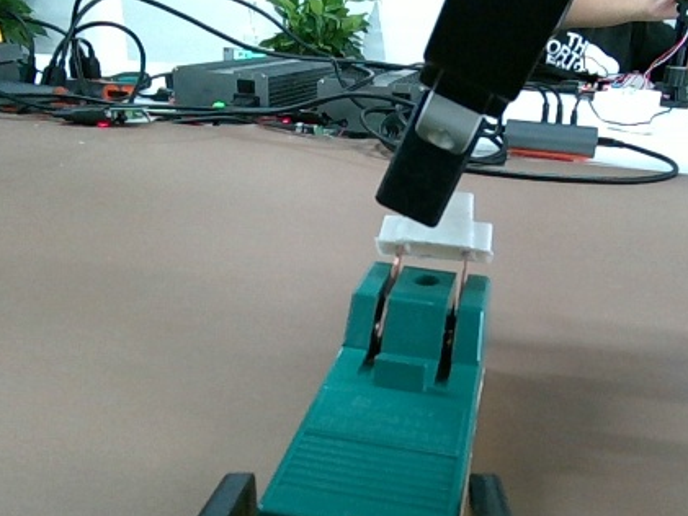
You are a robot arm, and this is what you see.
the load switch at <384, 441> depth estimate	15.6 cm
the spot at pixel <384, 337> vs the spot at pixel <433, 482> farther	The spot at pixel <384, 337>
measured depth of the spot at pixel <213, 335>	27.3 cm
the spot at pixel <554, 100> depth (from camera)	70.2 cm
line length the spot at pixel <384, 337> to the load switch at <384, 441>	4.2 cm
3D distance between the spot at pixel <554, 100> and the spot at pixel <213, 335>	56.0 cm
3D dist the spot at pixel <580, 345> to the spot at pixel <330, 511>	16.7 cm
